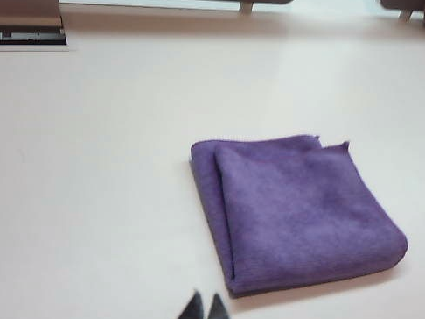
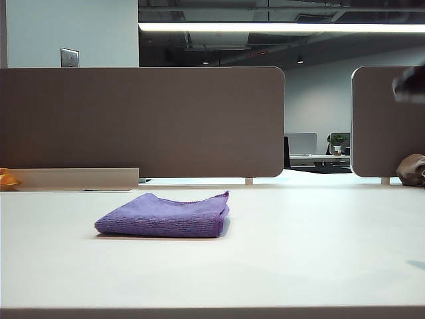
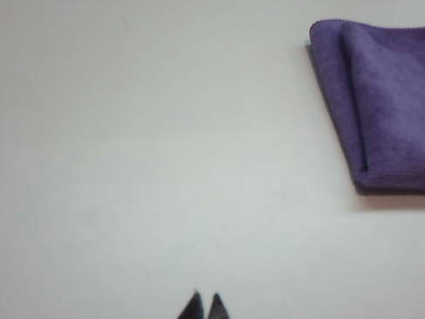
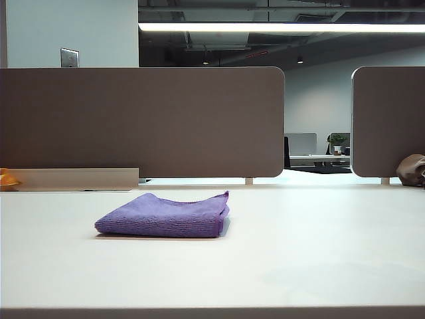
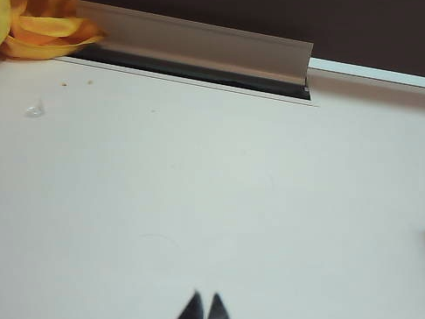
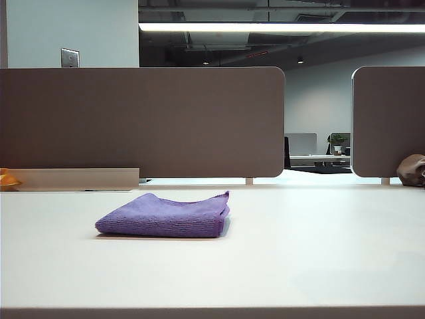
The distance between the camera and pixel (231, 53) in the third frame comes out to 302 mm.
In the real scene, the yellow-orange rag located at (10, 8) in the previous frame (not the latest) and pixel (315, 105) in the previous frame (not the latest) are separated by 422 mm, point to point.
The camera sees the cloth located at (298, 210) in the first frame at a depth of 343 mm.
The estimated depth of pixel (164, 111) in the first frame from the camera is 450 mm.
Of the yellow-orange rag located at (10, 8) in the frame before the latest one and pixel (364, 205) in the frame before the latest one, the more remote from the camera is the yellow-orange rag located at (10, 8) in the frame before the latest one.
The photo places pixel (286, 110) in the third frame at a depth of 264 mm.
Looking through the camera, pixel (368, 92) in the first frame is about 566 mm away.
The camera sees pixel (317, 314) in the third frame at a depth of 176 mm.
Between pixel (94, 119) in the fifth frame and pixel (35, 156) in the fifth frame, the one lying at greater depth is pixel (94, 119) in the fifth frame.
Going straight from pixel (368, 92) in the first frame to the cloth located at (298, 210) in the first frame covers 306 mm.
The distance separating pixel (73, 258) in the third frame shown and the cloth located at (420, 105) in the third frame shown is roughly 225 mm.
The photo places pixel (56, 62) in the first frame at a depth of 495 mm.
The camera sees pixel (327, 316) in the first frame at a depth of 284 mm.
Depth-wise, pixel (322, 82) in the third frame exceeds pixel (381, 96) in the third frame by 42 mm.
